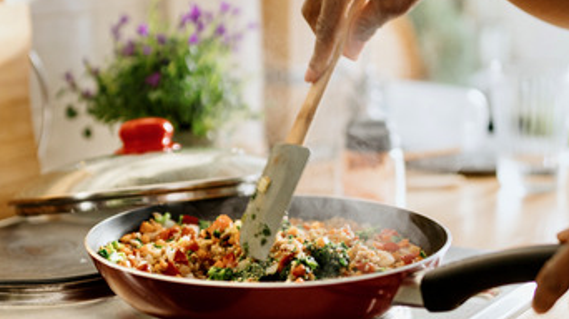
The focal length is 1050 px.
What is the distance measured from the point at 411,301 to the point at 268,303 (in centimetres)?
12

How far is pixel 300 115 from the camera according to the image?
100 centimetres

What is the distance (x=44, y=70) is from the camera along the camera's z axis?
5.00 ft

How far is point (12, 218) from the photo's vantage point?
136 centimetres

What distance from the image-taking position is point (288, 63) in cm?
182

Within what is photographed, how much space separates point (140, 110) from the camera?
145 centimetres

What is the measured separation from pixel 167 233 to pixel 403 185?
1.66 feet

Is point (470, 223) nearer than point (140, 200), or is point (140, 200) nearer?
point (140, 200)

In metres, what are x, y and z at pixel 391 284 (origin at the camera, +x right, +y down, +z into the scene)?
(0.09, 0.10, 0.86)

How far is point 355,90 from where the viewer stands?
62.6 inches

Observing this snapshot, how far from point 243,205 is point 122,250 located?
22 cm

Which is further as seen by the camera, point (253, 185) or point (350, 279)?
point (253, 185)

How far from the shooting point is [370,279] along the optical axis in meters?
0.84

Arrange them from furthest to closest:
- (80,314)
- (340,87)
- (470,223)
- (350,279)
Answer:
1. (340,87)
2. (470,223)
3. (80,314)
4. (350,279)

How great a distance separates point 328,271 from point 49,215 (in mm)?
471

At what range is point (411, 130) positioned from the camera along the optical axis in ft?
8.08

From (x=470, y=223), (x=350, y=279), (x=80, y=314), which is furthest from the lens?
(x=470, y=223)

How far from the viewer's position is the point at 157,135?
1244 mm

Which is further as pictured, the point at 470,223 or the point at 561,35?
the point at 561,35

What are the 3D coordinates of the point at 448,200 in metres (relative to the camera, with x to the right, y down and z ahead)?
(0.24, 0.06, 1.51)

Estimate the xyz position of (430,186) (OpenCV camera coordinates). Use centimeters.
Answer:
(22, 4, 160)

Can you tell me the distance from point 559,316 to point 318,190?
1.68 ft

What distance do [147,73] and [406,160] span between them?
0.50 meters
